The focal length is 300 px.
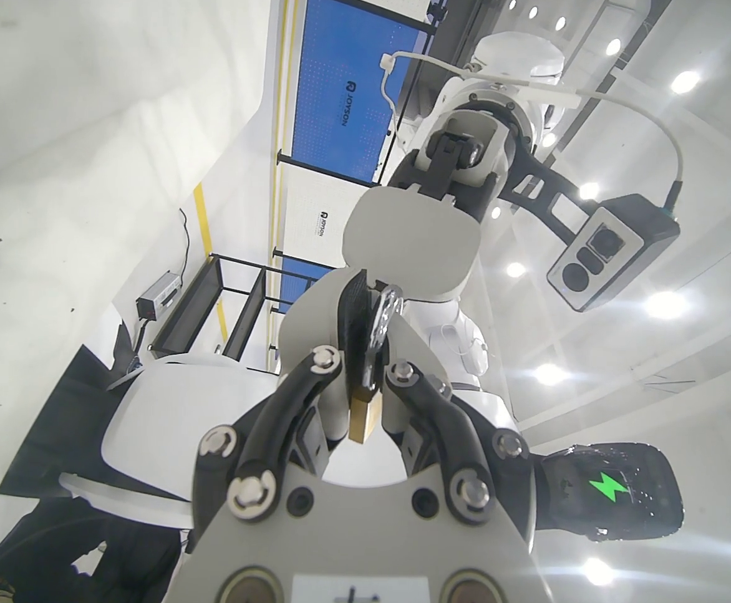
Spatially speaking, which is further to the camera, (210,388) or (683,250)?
(683,250)

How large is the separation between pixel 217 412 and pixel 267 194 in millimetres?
3288

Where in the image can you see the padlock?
(362, 416)

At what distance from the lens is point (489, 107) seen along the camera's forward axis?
208mm

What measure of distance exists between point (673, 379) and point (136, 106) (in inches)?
293.74

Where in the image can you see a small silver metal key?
(383, 315)

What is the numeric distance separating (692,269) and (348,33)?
664.5cm

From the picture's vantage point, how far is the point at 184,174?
13.16 inches

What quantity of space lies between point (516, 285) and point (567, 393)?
2780 millimetres

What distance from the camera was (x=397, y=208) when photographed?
135 millimetres

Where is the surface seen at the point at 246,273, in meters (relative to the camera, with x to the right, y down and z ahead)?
(-1.255, -0.297, 3.137)

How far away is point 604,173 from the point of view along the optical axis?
636.6 centimetres

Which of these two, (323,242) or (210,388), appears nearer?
(210,388)

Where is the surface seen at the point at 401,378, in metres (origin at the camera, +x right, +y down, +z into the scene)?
(0.011, 0.023, 0.089)

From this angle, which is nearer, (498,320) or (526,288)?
(526,288)

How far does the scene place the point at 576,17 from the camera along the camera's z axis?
20.568 feet

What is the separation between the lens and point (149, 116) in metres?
0.236

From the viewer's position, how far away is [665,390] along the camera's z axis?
4.869 m

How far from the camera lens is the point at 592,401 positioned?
18.759 feet
